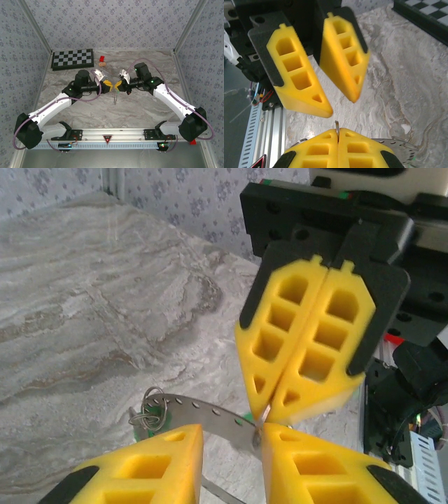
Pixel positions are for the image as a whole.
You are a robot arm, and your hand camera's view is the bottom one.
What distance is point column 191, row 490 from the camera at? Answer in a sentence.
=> Looking through the camera, point column 191, row 490 is about 7.3 cm away.
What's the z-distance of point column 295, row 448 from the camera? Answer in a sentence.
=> Seen from the camera, point column 295, row 448 lies at a depth of 7.2 cm.
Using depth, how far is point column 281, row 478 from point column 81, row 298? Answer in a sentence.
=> Point column 81, row 298 lies at a distance from point column 281, row 478 of about 45.2 cm.
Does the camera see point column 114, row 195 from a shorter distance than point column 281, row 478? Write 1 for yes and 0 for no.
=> 0
